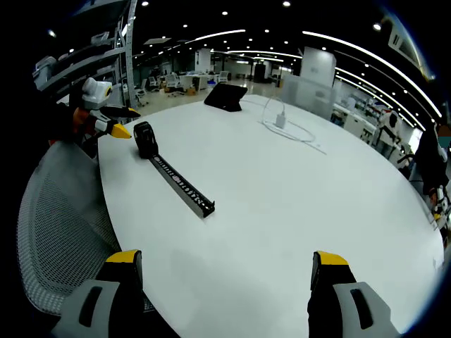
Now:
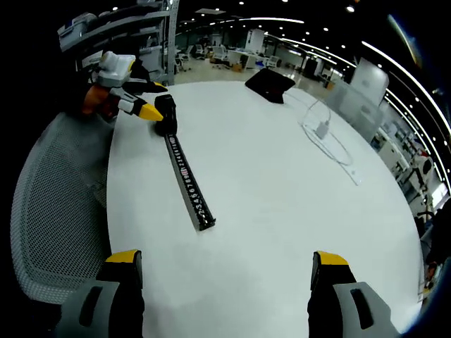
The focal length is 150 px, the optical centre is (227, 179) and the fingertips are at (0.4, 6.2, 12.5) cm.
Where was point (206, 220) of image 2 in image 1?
[207, 206]
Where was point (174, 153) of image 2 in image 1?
[162, 167]
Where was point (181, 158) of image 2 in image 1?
[170, 170]
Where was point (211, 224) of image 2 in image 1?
[211, 209]
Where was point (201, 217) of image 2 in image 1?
[202, 206]
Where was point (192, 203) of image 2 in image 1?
[190, 198]
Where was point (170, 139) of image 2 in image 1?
[154, 158]
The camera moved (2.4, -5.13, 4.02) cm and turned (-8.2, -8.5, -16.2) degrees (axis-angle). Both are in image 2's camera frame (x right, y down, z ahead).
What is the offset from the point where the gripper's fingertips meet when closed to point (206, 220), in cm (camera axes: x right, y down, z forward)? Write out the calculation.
Match in image 1: (207, 206)
Lens distortion: small
Corrected for the turn = (207, 206) rotated by (8.2, 8.5, 16.2) degrees = (226, 181)
Shift in y = 181 - 220 = -39 px
Pixels from centre = 181 - 179 = 2 px
Depth = (focal length · move down - pixels from centre · move ahead) / shift = (150 · (-5.13) - 2 · 4.02) / (-39) = (-769.5 - 8.04) / (-39) = -777.54 / (-39) = 19.9 cm
Right of the camera ≈ -2.8 cm
Down from the camera ≈ 5.7 cm
Offset = (right, down, depth) - fingertips = (-2.8, 5.7, 19.9) - (0.4, 6.2, 12.5) = (-3.2, -0.5, 7.4) cm
Between the fingers? no
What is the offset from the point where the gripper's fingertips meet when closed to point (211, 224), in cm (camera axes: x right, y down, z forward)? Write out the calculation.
Match in image 1: (211, 209)
Lens distortion: small
Corrected for the turn = (211, 209) rotated by (8.2, 8.5, 16.2) degrees = (229, 185)
Shift in y = 185 - 224 = -39 px
Pixels from centre = 185 - 179 = 6 px
Depth = (focal length · move down - pixels from centre · move ahead) / shift = (150 · (-5.13) - 6 · 4.02) / (-39) = (-769.5 - 24.12) / (-39) = -793.62 / (-39) = 20.3 cm
Right of the camera ≈ -2.3 cm
Down from the camera ≈ 6.4 cm
Offset = (right, down, depth) - fingertips = (-2.3, 6.4, 20.3) - (0.4, 6.2, 12.5) = (-2.7, 0.2, 7.8) cm
Between the fingers? no
